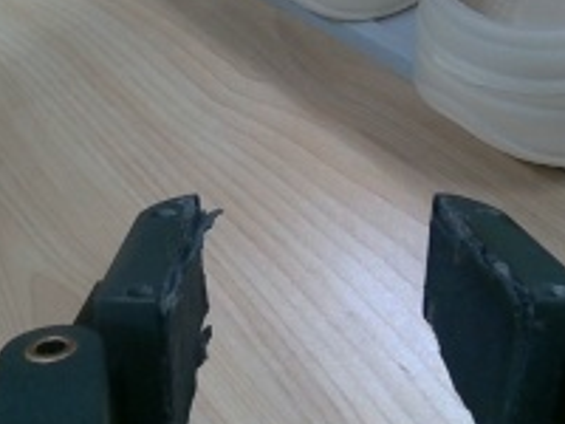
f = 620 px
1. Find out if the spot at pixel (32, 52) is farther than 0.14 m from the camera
yes
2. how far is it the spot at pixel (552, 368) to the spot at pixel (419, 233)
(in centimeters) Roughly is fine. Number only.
14
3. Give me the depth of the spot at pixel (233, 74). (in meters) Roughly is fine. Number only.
0.29
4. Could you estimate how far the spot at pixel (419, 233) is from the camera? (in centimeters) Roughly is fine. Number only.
22
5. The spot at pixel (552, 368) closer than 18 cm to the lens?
yes
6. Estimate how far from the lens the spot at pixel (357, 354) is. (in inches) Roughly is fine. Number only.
8
